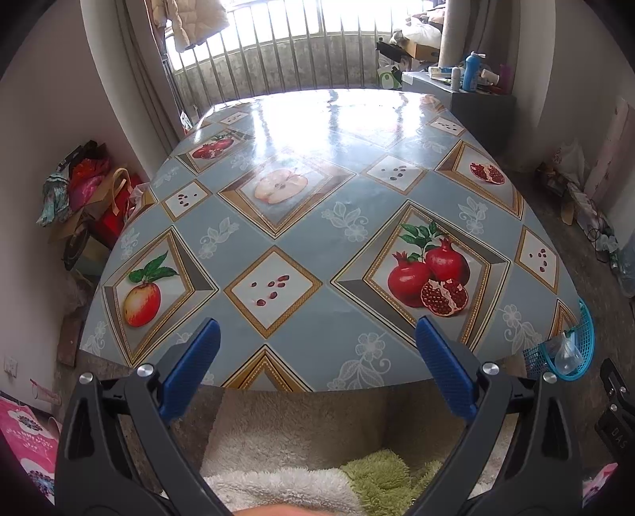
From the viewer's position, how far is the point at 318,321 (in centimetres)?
19.2

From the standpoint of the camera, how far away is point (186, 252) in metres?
0.25

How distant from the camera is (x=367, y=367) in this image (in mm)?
165

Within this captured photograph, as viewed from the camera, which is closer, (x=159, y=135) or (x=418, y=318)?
(x=418, y=318)

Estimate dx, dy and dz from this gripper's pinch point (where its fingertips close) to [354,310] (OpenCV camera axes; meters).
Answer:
(0.029, 0.012, 0.063)

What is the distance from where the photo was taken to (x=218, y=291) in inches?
8.61

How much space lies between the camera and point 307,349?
17.9 centimetres

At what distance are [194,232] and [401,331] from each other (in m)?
0.25

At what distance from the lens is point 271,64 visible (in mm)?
1713

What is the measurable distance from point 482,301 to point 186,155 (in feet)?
1.71

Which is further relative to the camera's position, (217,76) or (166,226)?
(217,76)

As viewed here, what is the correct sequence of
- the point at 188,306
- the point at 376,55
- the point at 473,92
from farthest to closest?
the point at 376,55 > the point at 473,92 > the point at 188,306

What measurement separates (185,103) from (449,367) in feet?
9.16

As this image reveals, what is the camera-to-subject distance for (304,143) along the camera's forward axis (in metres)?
0.36

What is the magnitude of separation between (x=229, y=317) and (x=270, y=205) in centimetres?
14.0

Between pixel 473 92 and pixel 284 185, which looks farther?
pixel 473 92

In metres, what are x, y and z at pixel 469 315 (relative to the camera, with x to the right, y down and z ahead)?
(0.128, 0.053, 0.174)

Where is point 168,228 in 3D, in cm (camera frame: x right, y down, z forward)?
(-20.1, -3.2, 28.1)

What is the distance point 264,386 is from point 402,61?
1997 mm

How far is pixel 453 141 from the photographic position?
337 mm

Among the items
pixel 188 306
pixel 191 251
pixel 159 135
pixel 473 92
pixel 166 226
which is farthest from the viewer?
pixel 159 135

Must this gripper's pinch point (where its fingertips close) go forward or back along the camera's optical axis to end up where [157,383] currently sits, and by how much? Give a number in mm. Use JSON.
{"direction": "back", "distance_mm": 70}

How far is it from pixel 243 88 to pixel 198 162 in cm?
213.8

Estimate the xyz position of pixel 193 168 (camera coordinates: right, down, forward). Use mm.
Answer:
(-219, -147, 367)

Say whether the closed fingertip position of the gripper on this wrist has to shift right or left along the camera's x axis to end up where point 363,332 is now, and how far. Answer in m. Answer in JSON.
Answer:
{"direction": "right", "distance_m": 0.035}

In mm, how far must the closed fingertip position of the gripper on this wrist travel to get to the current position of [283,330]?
72

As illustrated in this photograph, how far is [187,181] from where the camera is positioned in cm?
34.3
